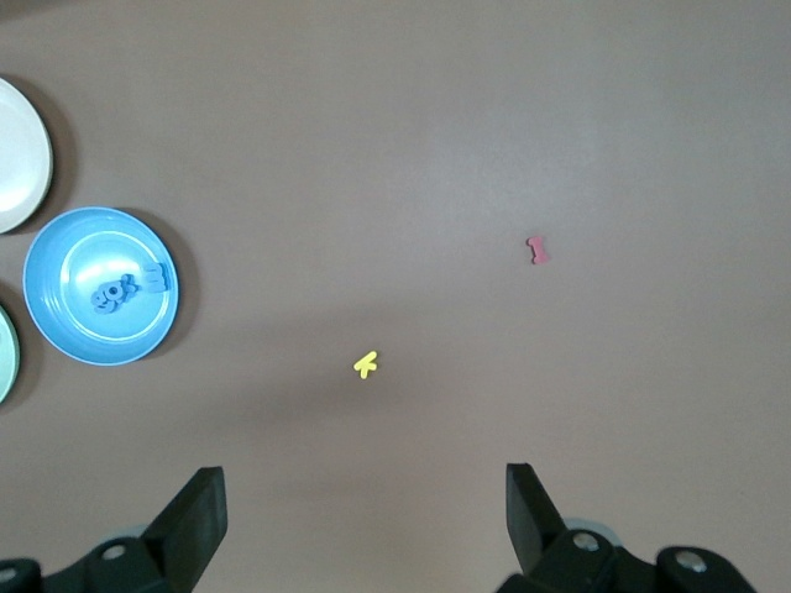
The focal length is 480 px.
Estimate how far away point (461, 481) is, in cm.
61.7
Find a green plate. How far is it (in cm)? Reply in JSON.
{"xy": [9, 345], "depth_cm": 61.3}
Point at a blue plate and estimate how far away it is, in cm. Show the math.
Pixel: (100, 281)
Edges: (100, 208), (100, 365)
Size in the image = 365 - 208 = 157 px
Physical size ≈ 19.6 cm
Depth = focal length * physical size / size in the image = 480 * 19.6 / 157 = 59.9 cm
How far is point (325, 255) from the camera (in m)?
0.589
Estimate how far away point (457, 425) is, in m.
0.607
